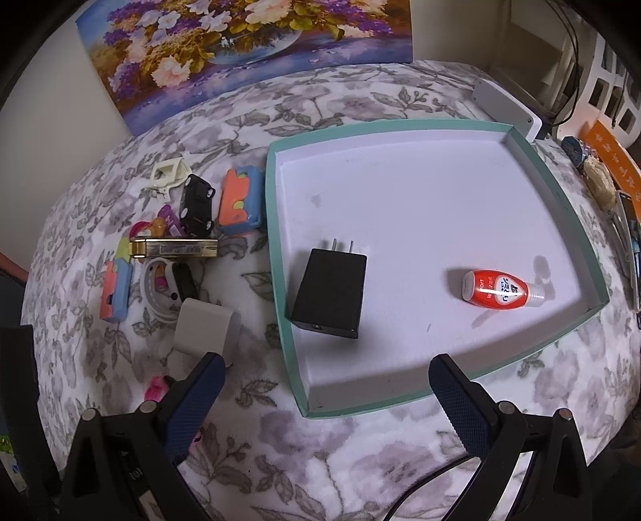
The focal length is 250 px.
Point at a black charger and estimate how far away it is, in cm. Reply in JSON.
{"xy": [329, 293], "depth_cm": 14.9}
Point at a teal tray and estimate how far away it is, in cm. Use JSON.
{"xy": [277, 257], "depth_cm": 16.7}
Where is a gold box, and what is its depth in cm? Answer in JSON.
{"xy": [176, 247], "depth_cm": 17.3}
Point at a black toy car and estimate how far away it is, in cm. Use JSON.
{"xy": [196, 204], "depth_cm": 20.1}
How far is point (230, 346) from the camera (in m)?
0.16
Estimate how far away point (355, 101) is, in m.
0.26
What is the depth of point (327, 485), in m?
0.13
